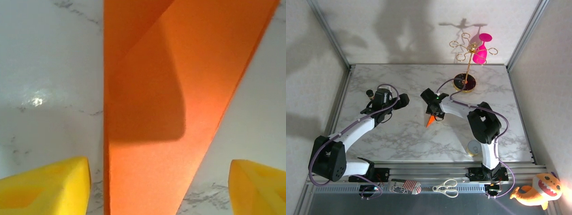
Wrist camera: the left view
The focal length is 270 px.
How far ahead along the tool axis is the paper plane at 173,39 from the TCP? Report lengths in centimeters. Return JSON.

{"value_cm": 3.2}

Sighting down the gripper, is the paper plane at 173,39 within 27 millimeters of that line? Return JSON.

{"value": false}

